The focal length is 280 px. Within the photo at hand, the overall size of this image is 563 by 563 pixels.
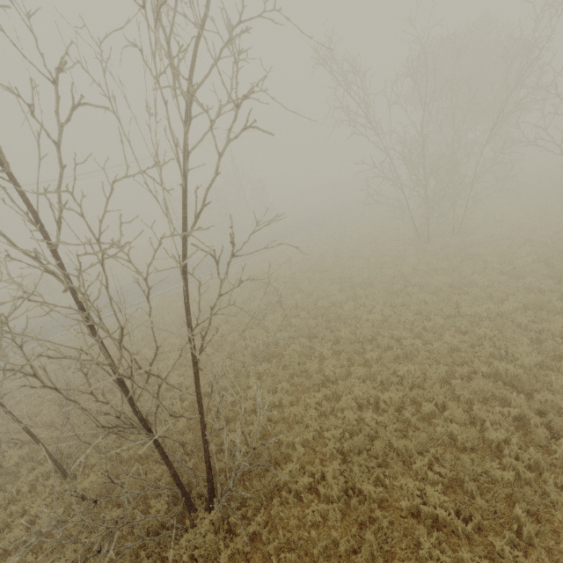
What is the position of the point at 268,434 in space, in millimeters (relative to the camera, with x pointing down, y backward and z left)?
(4549, -8391, 380)

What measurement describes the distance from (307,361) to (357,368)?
183 centimetres

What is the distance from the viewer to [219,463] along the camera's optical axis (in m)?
7.38

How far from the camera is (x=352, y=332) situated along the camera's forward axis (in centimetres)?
1180

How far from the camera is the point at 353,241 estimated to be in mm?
21922

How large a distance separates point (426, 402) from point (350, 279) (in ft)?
30.9

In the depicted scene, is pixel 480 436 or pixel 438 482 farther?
pixel 480 436

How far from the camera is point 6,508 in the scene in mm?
8180

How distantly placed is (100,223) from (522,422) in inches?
394

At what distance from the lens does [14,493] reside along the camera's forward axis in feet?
27.1

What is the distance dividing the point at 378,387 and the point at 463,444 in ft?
7.87

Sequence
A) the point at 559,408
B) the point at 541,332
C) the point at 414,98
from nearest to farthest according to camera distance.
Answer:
the point at 559,408 → the point at 541,332 → the point at 414,98

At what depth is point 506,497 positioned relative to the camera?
5719mm

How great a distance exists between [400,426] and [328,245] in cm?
1598

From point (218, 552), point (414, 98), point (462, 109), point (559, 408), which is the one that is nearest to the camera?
point (218, 552)

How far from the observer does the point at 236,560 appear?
19.1 feet

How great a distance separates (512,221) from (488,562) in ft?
63.2

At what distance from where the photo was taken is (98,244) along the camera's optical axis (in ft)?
13.1

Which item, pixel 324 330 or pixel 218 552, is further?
pixel 324 330

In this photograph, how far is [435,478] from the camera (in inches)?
240

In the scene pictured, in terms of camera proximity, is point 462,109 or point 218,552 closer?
point 218,552

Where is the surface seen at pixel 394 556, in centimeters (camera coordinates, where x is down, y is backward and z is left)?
(519, -531, -213)
